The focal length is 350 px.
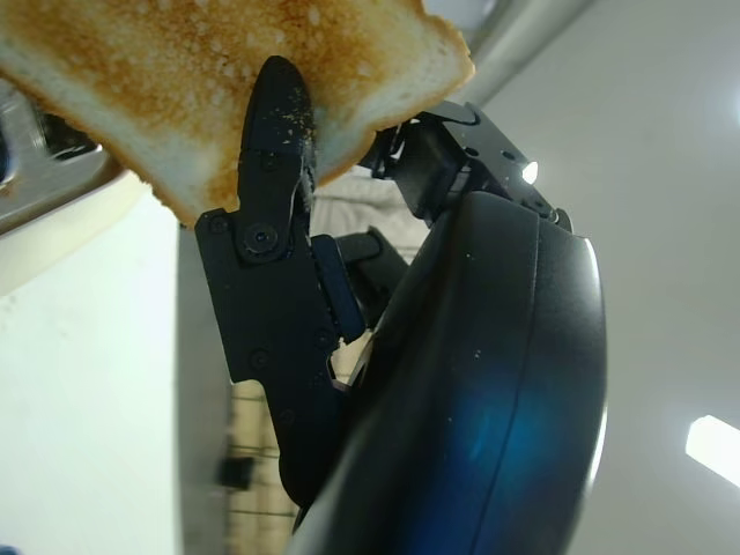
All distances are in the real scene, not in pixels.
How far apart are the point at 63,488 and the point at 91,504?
63mm

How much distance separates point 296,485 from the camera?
6.7 cm

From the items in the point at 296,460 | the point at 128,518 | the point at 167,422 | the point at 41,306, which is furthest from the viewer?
the point at 167,422

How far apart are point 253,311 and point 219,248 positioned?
0.052 feet

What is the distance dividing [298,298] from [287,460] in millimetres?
32

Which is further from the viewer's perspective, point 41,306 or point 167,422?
point 167,422

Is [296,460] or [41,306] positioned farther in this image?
[41,306]

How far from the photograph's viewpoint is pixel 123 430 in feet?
1.36

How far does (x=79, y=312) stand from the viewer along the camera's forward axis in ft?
1.06

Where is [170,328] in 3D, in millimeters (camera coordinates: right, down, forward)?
(-279, 86, 517)

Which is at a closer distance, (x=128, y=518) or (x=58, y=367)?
(x=58, y=367)

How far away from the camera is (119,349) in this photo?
1.291ft

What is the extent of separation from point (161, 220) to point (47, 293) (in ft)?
0.62

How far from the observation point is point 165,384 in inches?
20.50

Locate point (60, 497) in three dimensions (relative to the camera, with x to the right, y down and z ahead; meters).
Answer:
(-0.278, 0.212, 0.315)

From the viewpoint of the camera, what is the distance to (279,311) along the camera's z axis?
0.241ft

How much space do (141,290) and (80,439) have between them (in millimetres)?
168

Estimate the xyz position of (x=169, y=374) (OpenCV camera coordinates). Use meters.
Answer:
(-0.286, 0.156, 0.527)

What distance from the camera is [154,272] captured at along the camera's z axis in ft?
1.48

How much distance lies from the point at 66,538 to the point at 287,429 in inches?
16.98

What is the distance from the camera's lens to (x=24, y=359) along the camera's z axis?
26.8 cm

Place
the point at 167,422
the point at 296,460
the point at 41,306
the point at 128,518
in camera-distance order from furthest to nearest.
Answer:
the point at 167,422, the point at 128,518, the point at 41,306, the point at 296,460

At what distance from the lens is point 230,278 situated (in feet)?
0.24
